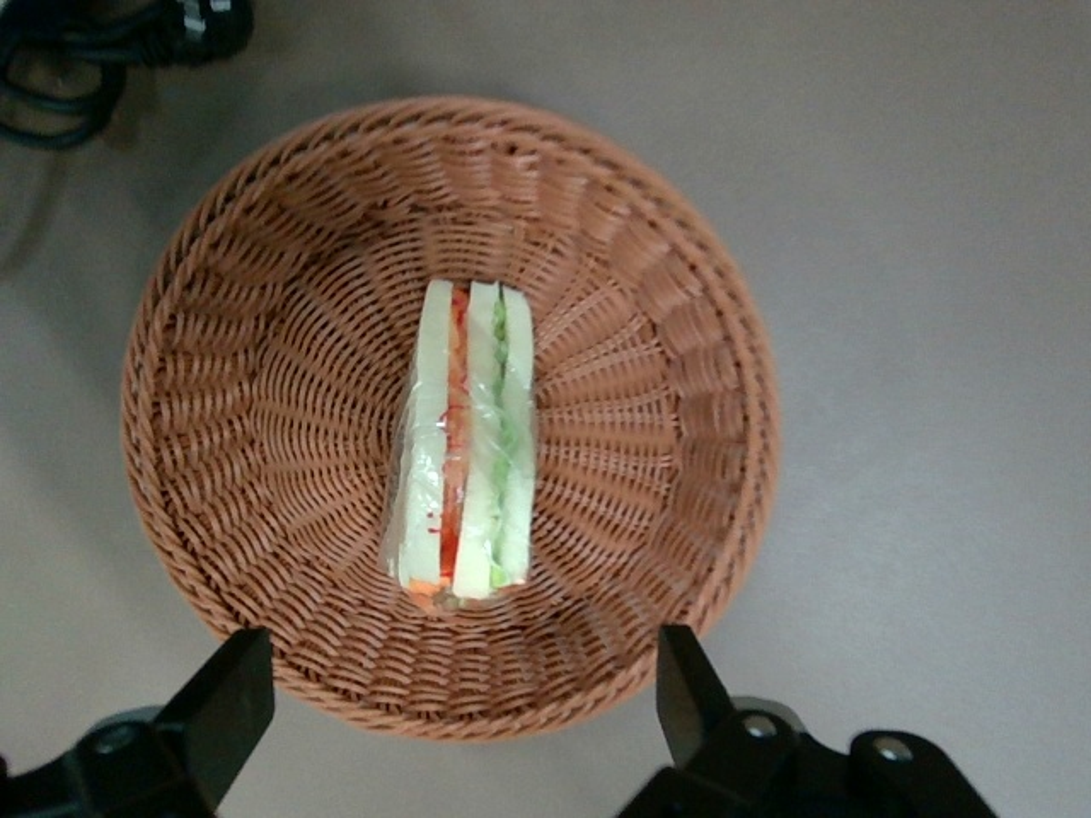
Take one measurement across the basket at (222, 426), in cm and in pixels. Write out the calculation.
True span ≈ 28.8 cm
Edges: (192, 213), (711, 621)
Span in pixels = √((711 - 192)² + (621 - 213)²) = 660 px
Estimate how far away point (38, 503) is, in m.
0.369
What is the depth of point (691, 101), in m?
0.311
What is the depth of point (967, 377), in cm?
32.6
